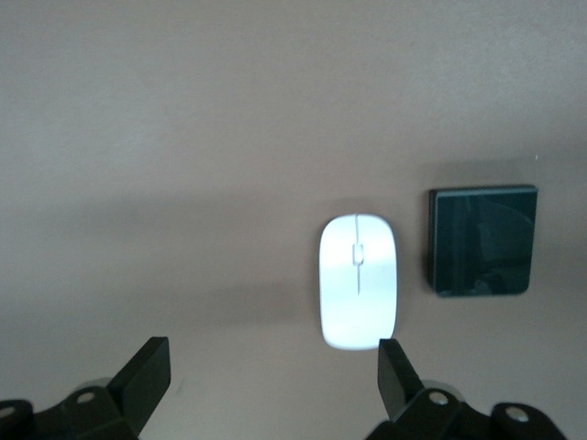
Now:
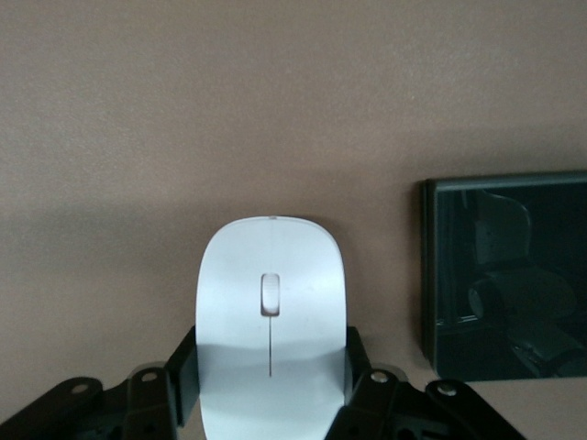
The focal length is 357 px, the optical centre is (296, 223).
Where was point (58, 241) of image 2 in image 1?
[228, 221]
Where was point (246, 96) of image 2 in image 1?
[335, 144]
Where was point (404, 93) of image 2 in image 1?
[421, 143]
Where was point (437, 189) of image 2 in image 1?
[438, 195]
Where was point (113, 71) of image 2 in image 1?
[264, 130]
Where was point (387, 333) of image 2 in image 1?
[408, 273]
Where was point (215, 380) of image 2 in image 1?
[320, 293]
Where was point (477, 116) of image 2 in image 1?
[460, 155]
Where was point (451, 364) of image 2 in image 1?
[443, 288]
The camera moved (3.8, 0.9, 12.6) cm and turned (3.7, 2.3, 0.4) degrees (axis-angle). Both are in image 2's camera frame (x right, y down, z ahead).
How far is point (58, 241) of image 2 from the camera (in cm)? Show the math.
In image 1: (228, 221)
Lens distortion: small
With the camera's turn undone = (228, 221) rotated by (-3.7, -2.3, -0.4) degrees = (213, 245)
Disparity in x = 213 - 58 = 155 px
Pixels from centre = 213 - 296 = -83 px
Depth = (focal length * move right - pixels from centre * move ahead) / disparity = (357 * 3.8 - (-83) * 12.6) / 155 = (1356.6 - (-1045.8)) / 155 = 2402.4 / 155 = 15.5 cm
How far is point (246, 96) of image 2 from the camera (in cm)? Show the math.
In image 1: (335, 144)
Lens distortion: small
With the camera's turn undone = (335, 144) rotated by (-3.7, -2.3, -0.4) degrees = (320, 168)
Disparity in x = 320 - 246 = 74 px
Pixels from centre = 320 - 296 = 24 px
Depth = (focal length * move right - pixels from centre * move ahead) / disparity = (357 * 3.8 - 24 * 12.6) / 74 = (1356.6 - 302.4) / 74 = 1054.2 / 74 = 14.2 cm
